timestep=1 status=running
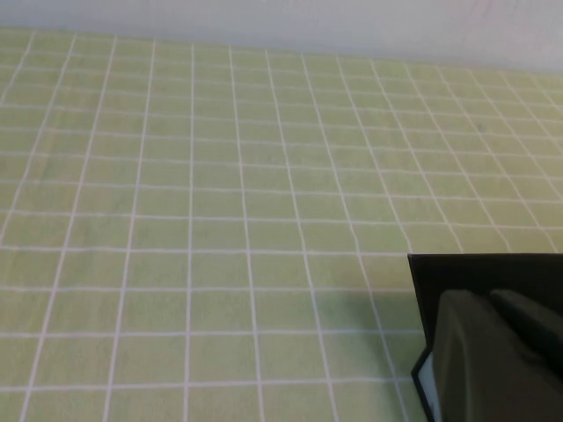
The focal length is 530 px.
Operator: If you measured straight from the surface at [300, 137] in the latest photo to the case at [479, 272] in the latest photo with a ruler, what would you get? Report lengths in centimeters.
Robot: 26.7
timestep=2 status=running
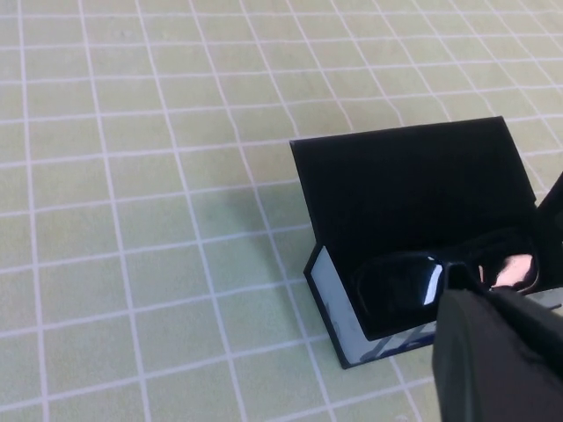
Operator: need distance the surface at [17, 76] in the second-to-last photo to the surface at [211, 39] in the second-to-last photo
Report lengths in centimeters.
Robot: 24.3
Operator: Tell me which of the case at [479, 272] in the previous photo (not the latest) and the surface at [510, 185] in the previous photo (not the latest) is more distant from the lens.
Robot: surface at [510, 185] in the previous photo (not the latest)
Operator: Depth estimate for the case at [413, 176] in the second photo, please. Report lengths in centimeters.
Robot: 32.3
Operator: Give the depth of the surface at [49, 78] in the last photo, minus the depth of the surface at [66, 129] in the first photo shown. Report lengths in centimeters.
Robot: -13.1
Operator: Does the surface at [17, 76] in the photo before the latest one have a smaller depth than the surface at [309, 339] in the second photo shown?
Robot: nope
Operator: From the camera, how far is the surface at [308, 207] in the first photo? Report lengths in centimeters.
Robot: 49.3
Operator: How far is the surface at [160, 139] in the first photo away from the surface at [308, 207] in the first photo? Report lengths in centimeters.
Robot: 17.0
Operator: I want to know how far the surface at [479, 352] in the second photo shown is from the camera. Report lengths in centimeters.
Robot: 8.5
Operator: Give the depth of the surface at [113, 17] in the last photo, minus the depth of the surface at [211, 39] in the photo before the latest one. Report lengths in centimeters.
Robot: -24.7
